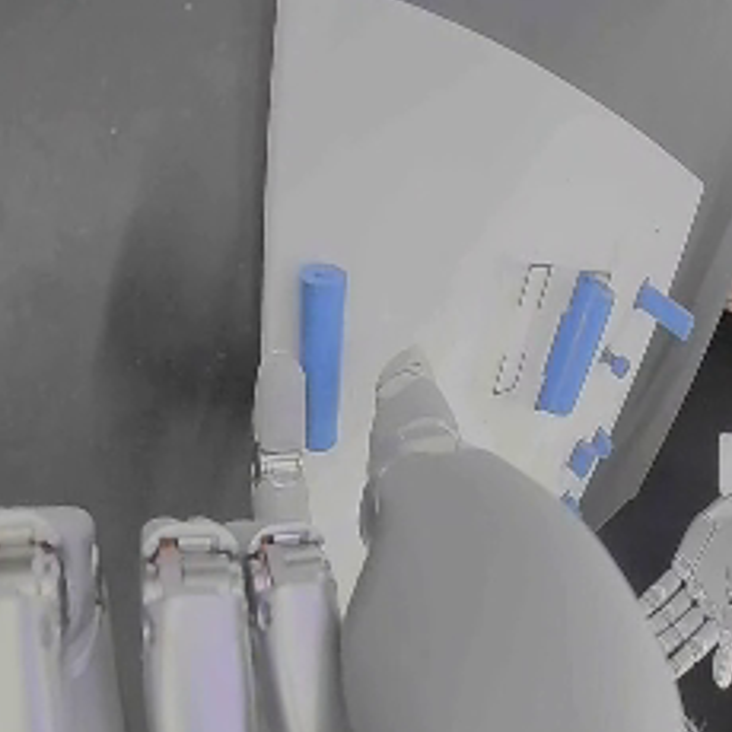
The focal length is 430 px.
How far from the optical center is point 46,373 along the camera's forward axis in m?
0.10

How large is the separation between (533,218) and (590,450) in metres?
0.21

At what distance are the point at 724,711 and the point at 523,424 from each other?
109.4 cm

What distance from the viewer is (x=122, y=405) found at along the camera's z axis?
118mm

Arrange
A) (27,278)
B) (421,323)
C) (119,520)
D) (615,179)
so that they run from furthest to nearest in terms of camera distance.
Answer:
(615,179) → (421,323) → (119,520) → (27,278)

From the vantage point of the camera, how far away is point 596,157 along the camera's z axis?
0.670 ft

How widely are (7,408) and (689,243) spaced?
1.650 ft

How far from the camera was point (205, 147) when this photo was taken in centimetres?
10.7

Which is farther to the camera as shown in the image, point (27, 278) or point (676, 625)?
point (676, 625)

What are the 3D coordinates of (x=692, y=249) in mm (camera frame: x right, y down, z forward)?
(332, -111, 370)

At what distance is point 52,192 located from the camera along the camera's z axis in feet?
0.29

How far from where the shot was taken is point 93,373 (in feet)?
0.36

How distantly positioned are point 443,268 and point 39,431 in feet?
0.48

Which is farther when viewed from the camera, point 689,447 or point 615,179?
point 689,447

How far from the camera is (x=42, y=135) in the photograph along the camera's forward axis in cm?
8.1

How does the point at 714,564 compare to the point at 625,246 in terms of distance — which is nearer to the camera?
the point at 625,246

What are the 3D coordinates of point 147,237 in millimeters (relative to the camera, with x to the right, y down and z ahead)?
(-58, -29, 106)

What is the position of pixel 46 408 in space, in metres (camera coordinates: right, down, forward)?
(-0.091, 0.006, 0.103)

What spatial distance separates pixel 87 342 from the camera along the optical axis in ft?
0.35

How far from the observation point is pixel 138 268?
0.354ft

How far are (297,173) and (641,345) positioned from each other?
36.7 centimetres

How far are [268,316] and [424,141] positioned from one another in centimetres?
7.1

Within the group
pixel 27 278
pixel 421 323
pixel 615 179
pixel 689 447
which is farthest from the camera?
pixel 689 447
